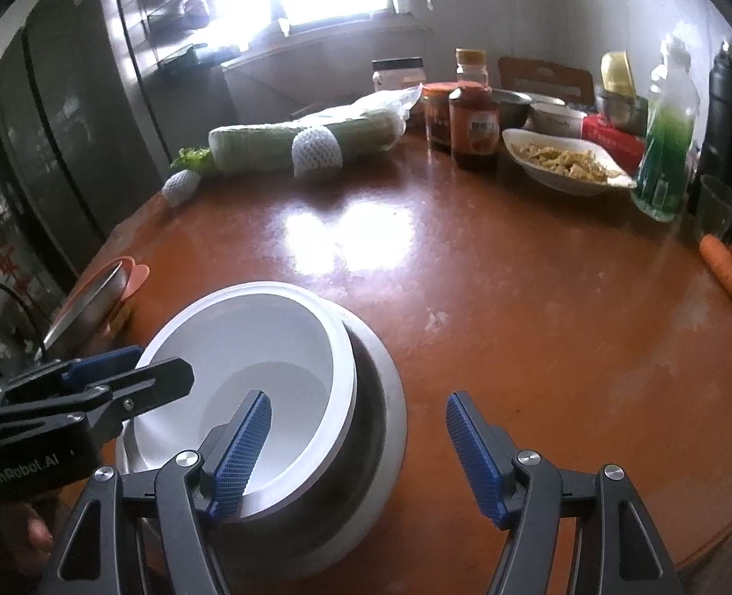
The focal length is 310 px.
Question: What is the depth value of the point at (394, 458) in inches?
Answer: Approximately 3.8 inches.

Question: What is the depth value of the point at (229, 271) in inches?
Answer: Approximately 10.5 inches.

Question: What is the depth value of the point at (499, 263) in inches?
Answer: Approximately 8.8 inches.

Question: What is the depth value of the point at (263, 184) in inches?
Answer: Approximately 15.8 inches.

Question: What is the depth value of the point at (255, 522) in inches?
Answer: Approximately 3.3 inches.

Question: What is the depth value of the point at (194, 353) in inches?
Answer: Approximately 5.7 inches.

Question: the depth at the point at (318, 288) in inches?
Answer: Approximately 9.1 inches.

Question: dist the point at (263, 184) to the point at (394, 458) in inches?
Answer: Approximately 15.8 inches.

